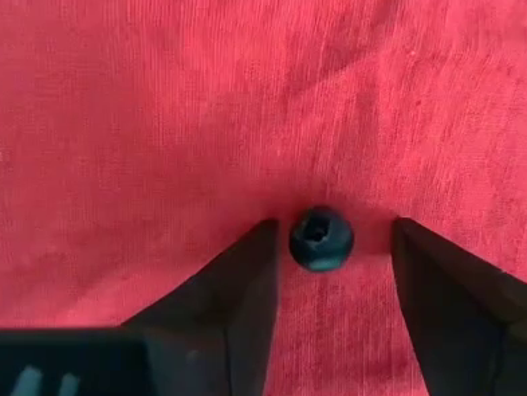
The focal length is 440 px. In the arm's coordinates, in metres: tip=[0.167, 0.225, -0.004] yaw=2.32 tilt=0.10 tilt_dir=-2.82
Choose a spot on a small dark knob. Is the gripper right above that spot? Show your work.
Small dark knob: pixel (321, 235)
Where the gripper would land: (342, 235)
Gap right in the picture: about -0.007 m
Gap up in the picture: about 0.005 m
Picture right, in the arm's axes = (cos(yaw), sin(yaw)) = (cos(2.32), sin(2.32)) = (-0.681, 0.732)
Picture up, in the arm's axes = (-sin(yaw), cos(yaw)) = (-0.732, -0.681)
Move = gap right * picture right + gap up * picture up = -0.007 * (-0.681, 0.732) + 0.005 * (-0.732, -0.681) = (0.001, -0.009) m
New position = tip + move = (0.167, 0.225) + (0.001, -0.009) = (0.168, 0.216) m
Length of the move = sqrt(0.001^2 + (-0.009)^2) = 0.009 m
Lined up (within 0.02 m)? 0.009 < 0.02, so yes
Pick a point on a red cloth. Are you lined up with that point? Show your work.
Red cloth: pixel (150, 82)
Where the gripper would land: (342, 235)
Gap right in the picture: about -0.042 m
Gap up in the picture: about 0.039 m
Picture right, in the arm's axes = (cos(yaw), sin(yaw)) = (cos(2.32), sin(2.32)) = (-0.681, 0.732)
Picture up, in the arm's axes = (-sin(yaw), cos(yaw)) = (-0.732, -0.681)
Move = gap right * picture right + gap up * picture up = -0.042 * (-0.681, 0.732) + 0.039 * (-0.732, -0.681) = (0.000, -0.057) m
New position = tip + move = (0.167, 0.225) + (0.000, -0.057) = (0.167, 0.168) m
Length of the move = sqrt(0.000^2 + (-0.057)^2) = 0.057 m
Lined up (within 0.02 m)? 0.057 >= 0.02, so no
